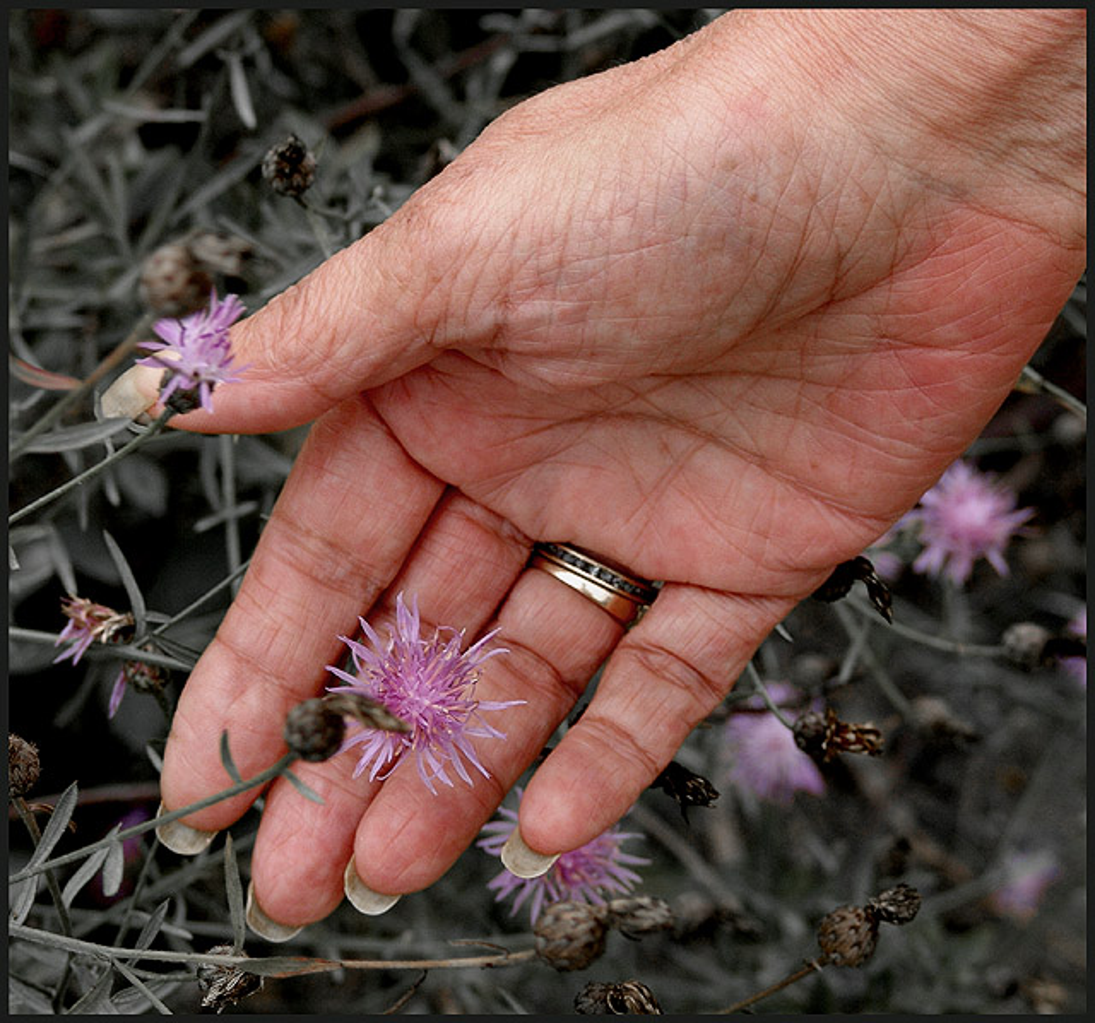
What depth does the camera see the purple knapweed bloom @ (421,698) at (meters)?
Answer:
0.236
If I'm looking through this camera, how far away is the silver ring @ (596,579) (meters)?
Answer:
0.262
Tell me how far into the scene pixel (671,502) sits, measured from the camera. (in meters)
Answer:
0.261
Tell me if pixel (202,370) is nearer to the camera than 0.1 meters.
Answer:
No
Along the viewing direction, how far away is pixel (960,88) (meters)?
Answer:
0.241
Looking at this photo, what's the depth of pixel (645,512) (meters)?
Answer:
0.261
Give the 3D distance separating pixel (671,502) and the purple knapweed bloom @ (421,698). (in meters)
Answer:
0.053
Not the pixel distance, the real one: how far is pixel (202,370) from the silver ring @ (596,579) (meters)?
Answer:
0.074
